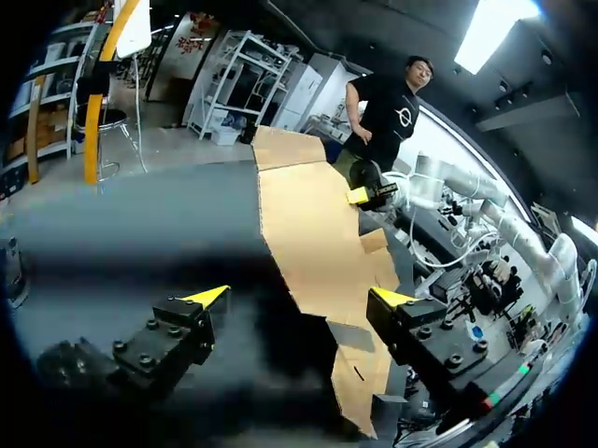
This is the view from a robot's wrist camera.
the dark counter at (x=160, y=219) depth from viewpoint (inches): 10.9
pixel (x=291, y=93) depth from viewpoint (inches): 135.2
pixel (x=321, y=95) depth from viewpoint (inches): 163.9
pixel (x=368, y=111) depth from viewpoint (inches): 43.2
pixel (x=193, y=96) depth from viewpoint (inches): 92.9
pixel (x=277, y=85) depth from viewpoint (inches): 123.1
